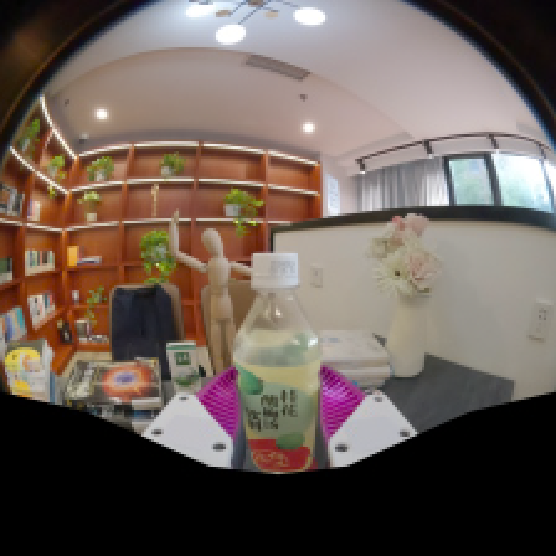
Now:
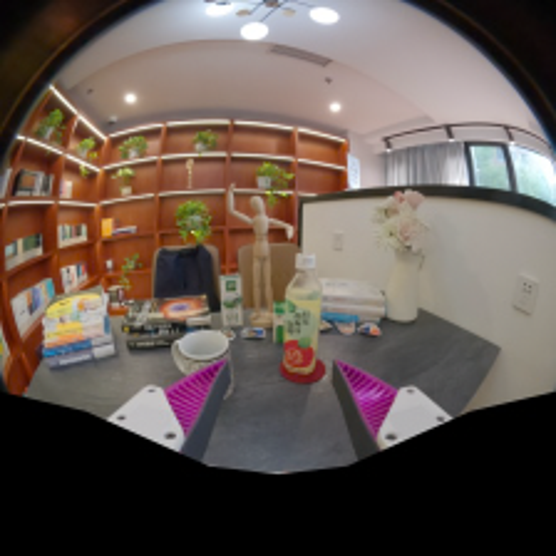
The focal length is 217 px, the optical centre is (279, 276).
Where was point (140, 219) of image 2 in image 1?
[105, 249]
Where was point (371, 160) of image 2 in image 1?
[344, 183]
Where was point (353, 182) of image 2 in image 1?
[332, 207]
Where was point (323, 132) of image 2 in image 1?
[295, 155]
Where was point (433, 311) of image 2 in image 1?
[439, 355]
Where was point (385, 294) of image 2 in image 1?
[386, 345]
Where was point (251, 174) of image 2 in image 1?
[219, 202]
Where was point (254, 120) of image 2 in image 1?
[223, 143]
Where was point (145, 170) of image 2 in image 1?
[110, 194]
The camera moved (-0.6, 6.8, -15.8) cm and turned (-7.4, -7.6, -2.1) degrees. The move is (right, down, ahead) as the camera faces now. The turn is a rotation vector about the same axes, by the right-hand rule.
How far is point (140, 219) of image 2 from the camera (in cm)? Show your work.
In image 1: (105, 249)
Lens distortion: too large to triangulate
Depth ≈ 211.3 cm
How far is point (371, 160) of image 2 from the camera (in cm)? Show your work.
In image 1: (344, 183)
Lens distortion: too large to triangulate
Depth ≈ 254.7 cm
